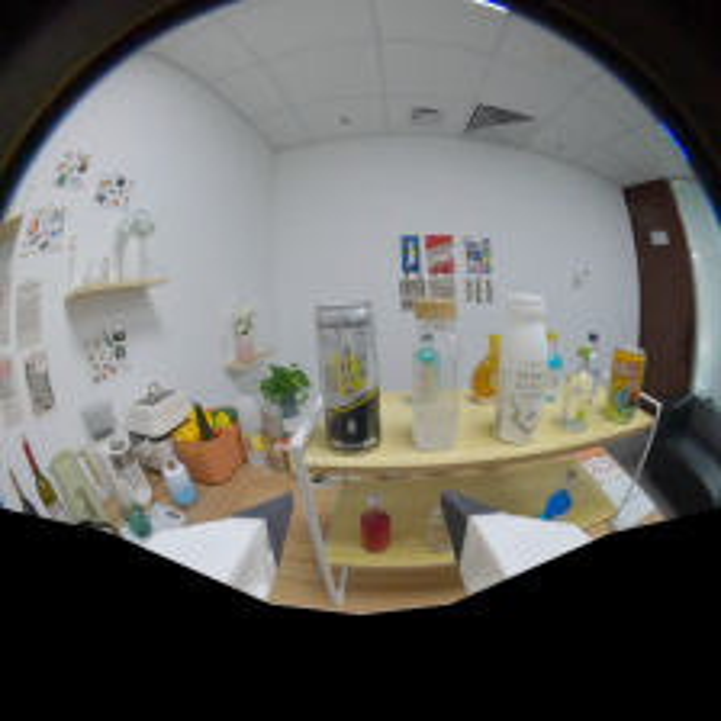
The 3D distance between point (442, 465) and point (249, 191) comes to 1.91 m.
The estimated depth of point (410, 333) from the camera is 2.04 m.
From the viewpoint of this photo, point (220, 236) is 1.25 m away.
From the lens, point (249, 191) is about 1.48 m away.
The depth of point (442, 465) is 0.24 m.
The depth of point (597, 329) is 1.85 m.
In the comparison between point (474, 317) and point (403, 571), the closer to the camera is point (403, 571).
